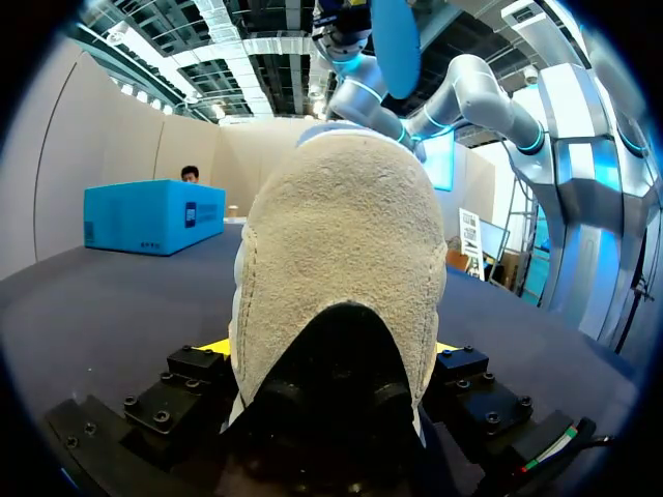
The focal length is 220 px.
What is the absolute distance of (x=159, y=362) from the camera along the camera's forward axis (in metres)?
0.099

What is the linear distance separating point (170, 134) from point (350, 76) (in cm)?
238.4

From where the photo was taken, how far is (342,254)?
66mm

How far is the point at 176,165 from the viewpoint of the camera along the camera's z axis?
1878 mm

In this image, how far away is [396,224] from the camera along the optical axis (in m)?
0.069

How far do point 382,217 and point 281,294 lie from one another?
0.131 feet

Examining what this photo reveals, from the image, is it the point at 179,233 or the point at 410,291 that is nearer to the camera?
the point at 410,291

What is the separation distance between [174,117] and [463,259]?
3.247m

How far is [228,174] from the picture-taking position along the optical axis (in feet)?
7.469

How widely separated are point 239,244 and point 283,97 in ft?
20.637

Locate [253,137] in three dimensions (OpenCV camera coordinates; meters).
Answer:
(-0.896, -1.370, 2.205)

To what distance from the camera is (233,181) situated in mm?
2282

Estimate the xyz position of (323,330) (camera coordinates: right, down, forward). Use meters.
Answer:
(-0.002, 0.021, 0.056)

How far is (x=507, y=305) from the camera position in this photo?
0.836ft

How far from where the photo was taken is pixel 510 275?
1.963m

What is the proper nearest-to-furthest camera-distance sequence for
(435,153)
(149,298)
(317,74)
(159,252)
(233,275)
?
(149,298) < (233,275) < (159,252) < (435,153) < (317,74)

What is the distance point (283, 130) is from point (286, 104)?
13.845 ft

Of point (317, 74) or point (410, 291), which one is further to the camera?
point (317, 74)

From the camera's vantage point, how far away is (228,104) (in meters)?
4.754

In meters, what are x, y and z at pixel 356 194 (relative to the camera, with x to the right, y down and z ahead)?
(0.009, -0.019, 0.068)

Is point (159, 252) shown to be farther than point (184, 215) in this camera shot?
No

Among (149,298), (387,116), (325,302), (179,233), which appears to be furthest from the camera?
(387,116)

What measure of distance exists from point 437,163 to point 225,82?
18.726ft
